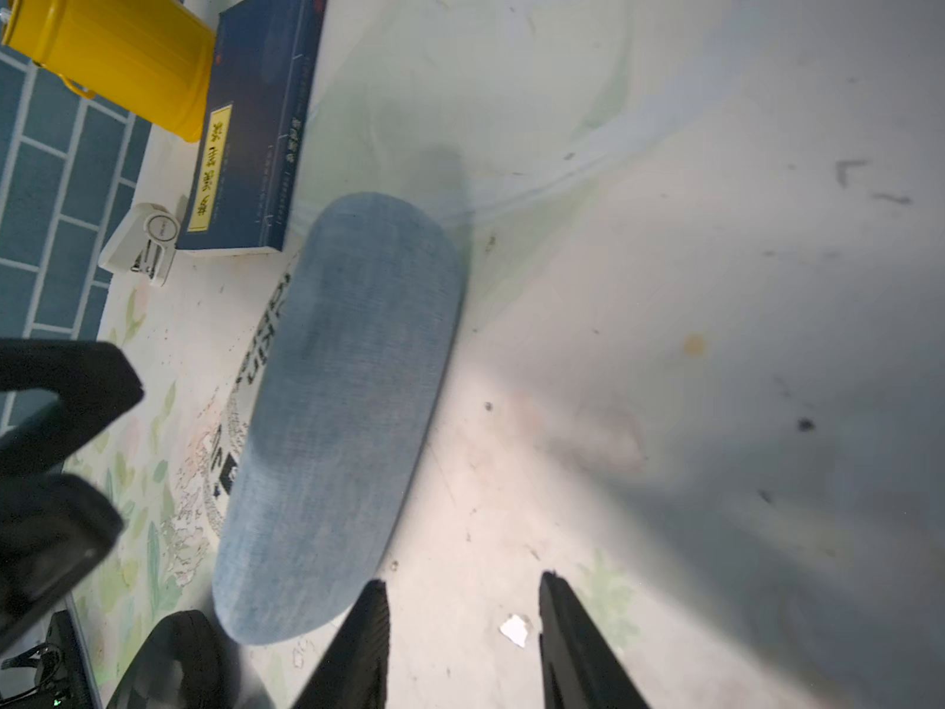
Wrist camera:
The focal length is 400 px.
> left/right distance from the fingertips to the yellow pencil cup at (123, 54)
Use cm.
About 25.0 cm left, I think.
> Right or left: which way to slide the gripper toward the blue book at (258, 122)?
My answer: left.
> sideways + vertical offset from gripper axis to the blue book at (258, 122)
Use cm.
Move the gripper 14.4 cm left and 10.6 cm up.
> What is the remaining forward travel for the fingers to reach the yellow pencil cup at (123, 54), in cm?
Estimated 29.0 cm.
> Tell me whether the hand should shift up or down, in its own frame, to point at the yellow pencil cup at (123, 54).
It's up.
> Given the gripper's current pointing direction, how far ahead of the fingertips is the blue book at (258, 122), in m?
The blue book at (258, 122): 0.255 m.
